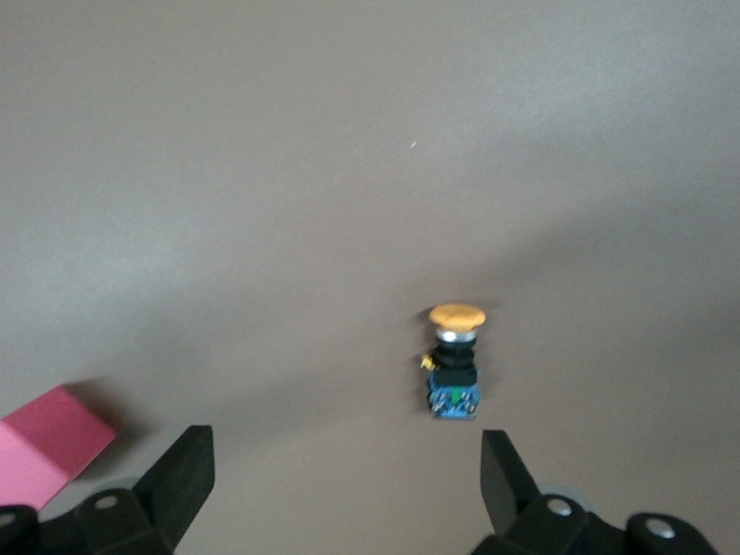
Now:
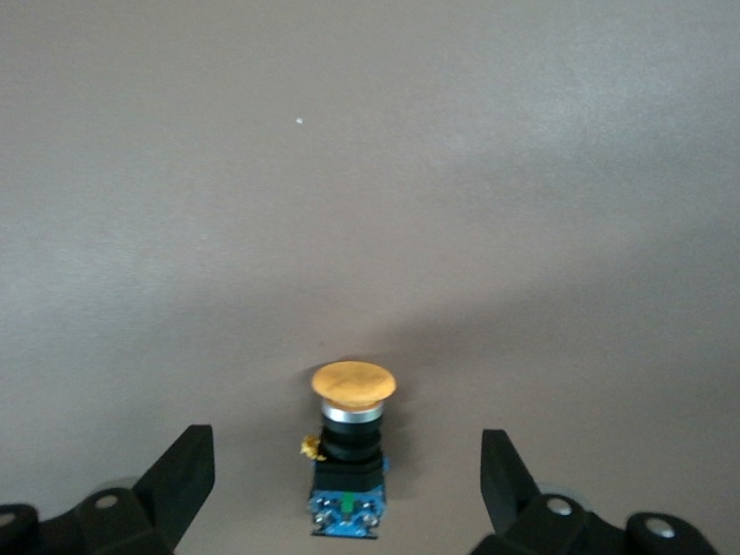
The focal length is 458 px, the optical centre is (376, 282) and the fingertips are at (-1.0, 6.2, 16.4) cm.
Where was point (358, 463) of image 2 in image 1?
[462, 368]
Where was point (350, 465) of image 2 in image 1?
[456, 369]
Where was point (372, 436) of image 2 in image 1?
[469, 351]
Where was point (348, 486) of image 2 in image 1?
[457, 383]
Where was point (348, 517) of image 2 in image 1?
[456, 406]
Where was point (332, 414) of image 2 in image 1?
[444, 337]
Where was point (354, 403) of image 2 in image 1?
[461, 327]
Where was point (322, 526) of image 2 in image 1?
[438, 412]
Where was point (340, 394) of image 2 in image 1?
[452, 322]
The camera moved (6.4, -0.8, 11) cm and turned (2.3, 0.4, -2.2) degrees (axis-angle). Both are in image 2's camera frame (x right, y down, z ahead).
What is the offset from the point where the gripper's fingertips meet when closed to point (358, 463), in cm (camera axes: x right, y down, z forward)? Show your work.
Same point in image 1: (462, 368)
Lens distortion: small
Corrected for the turn = (462, 368) rotated by (-2.3, -0.4, 2.2) degrees = (456, 390)
Disparity in x = 456 - 358 = 98 px
Pixels from centre = 456 - 376 = 80 px
Depth = (focal length * move right - pixels from centre * move ahead) / disparity = (458 * 6.4 - 80 * 11) / 98 = (2931.2 - 880) / 98 = 2051.2 / 98 = 20.9 cm
Right of the camera = (x - centre x) * depth / focal length = (358 - 376) * 20.9 / 458 = -0.8 cm
Down from the camera = (y - centre y) * depth / focal length = (463 - 282) * 20.9 / 458 = 8.3 cm
From the fingertips = (right, down, depth) - fingertips = (-0.8, 8.3, 20.9) - (-1.0, 6.2, 16.4) = (0.2, 2.1, 4.5) cm
If I closed now, would that point be between the fingertips? no
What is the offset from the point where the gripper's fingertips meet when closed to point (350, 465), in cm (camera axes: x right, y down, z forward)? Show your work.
Same point in image 1: (456, 369)
Lens distortion: small
Corrected for the turn = (456, 369) rotated by (-2.3, -0.4, 2.2) degrees = (450, 391)
Disparity in x = 450 - 350 = 100 px
Pixels from centre = 450 - 376 = 74 px
Depth = (focal length * move right - pixels from centre * move ahead) / disparity = (458 * 6.4 - 74 * 11) / 100 = (2931.2 - 814) / 100 = 2117.2 / 100 = 21.2 cm
Right of the camera = (x - centre x) * depth / focal length = (350 - 376) * 21.2 / 458 = -1.2 cm
Down from the camera = (y - centre y) * depth / focal length = (465 - 282) * 21.2 / 458 = 8.5 cm
From the fingertips = (right, down, depth) - fingertips = (-1.2, 8.5, 21.2) - (-1.0, 6.2, 16.4) = (-0.2, 2.3, 4.8) cm
If I closed now, would that point be between the fingertips? no
